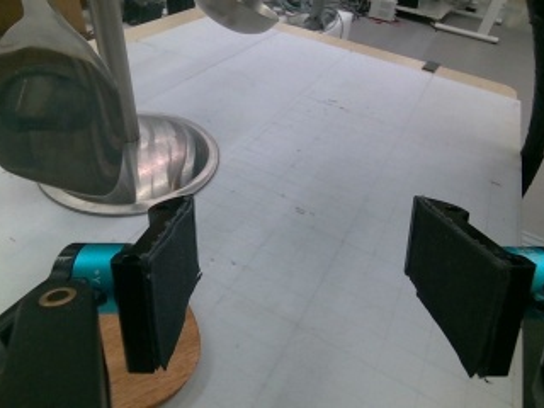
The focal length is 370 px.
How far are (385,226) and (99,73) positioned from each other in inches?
8.66

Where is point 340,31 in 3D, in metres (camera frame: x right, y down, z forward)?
(0.391, -0.983, 2.101)

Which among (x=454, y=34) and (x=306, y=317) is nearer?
(x=306, y=317)

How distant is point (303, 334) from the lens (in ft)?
0.699

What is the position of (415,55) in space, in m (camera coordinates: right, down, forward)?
(0.923, -0.957, 2.375)

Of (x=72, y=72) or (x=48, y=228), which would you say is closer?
(x=72, y=72)

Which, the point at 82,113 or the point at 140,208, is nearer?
the point at 82,113

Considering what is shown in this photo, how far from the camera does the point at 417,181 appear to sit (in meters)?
0.337

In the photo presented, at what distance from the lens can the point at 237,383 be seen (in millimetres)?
188

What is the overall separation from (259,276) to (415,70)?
447mm

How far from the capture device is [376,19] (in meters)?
2.868

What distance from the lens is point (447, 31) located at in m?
2.827

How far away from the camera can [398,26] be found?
109.56 inches

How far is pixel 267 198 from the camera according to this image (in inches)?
11.70

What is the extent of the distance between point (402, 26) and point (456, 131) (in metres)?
2.800

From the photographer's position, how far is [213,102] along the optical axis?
40.3 cm

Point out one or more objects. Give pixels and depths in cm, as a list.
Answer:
- blade (53,107): 20.0 cm
